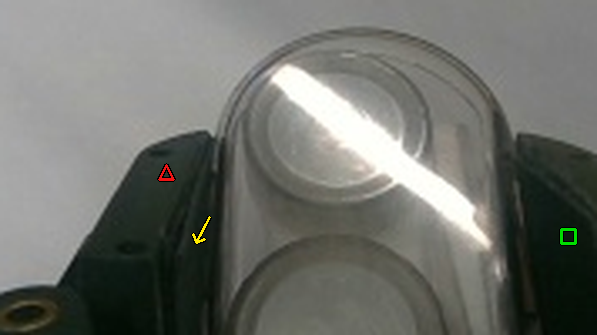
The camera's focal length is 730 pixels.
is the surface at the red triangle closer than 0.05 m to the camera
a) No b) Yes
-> a
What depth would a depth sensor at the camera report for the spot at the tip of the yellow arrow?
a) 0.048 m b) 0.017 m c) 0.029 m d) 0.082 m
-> d
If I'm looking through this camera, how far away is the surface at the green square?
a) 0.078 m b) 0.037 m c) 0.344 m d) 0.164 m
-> a
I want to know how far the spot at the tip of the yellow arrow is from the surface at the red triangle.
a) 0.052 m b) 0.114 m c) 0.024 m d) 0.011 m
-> d
